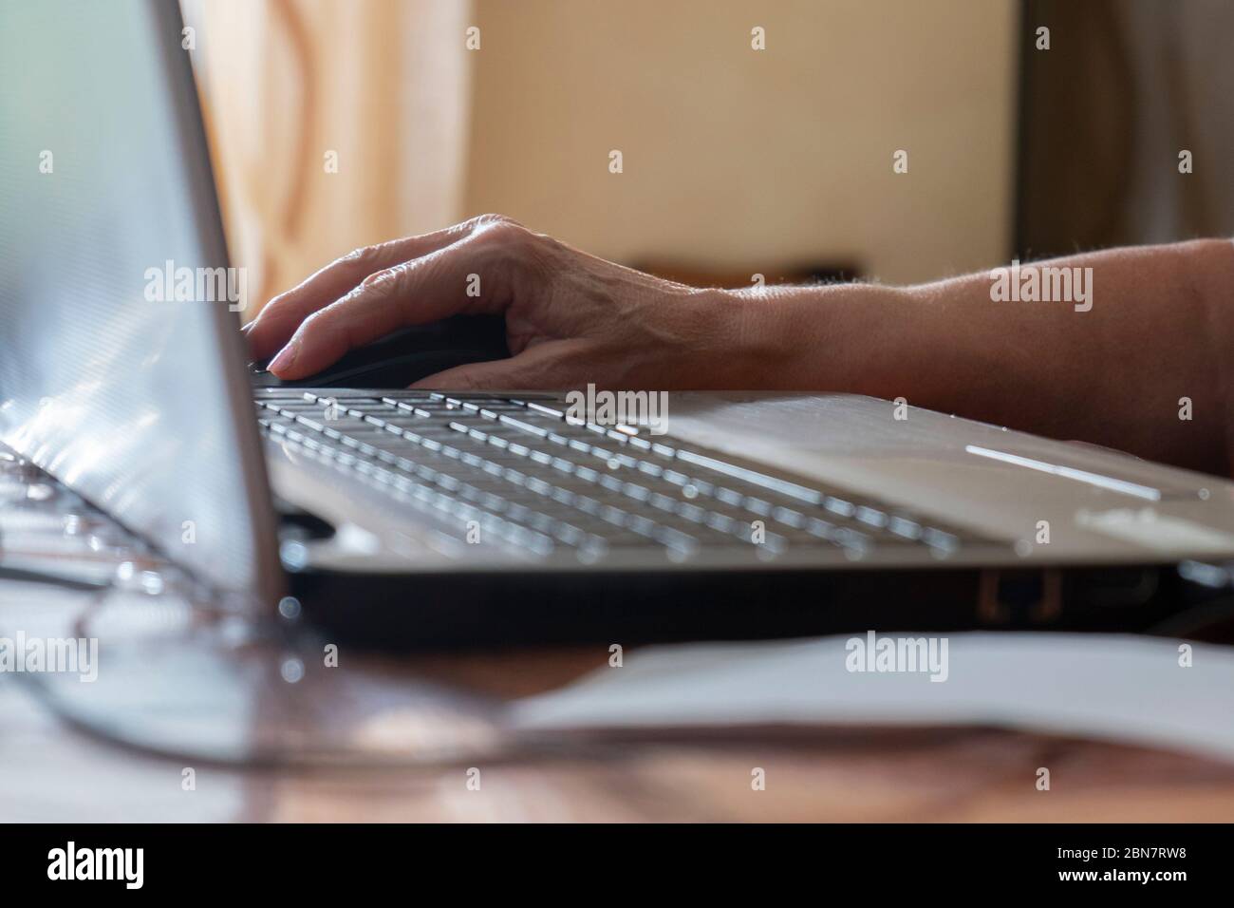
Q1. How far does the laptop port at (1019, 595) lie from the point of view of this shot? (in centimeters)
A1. 31.3 centimeters.

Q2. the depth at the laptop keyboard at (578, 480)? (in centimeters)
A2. 35.3 centimeters.

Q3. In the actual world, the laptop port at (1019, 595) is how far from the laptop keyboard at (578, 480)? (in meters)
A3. 0.084 meters.

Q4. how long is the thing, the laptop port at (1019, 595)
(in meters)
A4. 0.014 meters.

